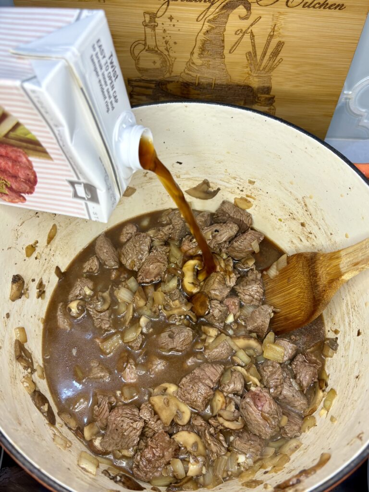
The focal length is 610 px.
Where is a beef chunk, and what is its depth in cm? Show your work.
Location: (261, 412)
Endpoints: (251, 390), (270, 436)
Size in the image = sqrt((270 - 251)^2 + (436 - 390)^2) = 50 px
Real size: about 3.9 cm
Depth = focal length * real size / size in the image = 610 * 3.9 / 50 = 47.6 cm
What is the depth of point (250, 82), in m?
0.52
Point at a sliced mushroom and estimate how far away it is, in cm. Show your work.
Location: (170, 409)
Endpoints: (150, 398), (189, 419)
Size in the image = sqrt((189 - 150)^2 + (419 - 398)^2) = 44 px
Real size: about 3.5 cm
Depth = focal length * real size / size in the image = 610 * 3.5 / 44 = 48.5 cm
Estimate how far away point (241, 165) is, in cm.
54.5
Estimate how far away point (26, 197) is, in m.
0.42
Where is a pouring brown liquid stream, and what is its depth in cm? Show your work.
Location: (177, 197)
Endpoints: (141, 139), (215, 269)
Size in the image = sqrt((215 - 141)^2 + (269 - 139)^2) = 150 px
Real size: about 11.2 cm
Depth = focal length * real size / size in the image = 610 * 11.2 / 150 = 45.5 cm
